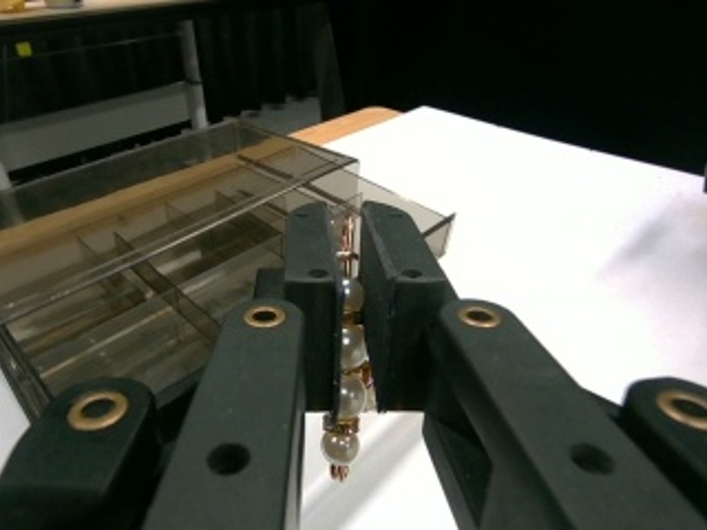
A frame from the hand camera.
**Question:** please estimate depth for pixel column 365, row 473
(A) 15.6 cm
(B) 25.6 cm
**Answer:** B

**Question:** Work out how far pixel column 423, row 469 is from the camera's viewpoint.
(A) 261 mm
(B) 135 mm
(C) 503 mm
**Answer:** A

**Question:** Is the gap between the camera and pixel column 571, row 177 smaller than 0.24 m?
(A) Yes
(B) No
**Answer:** B

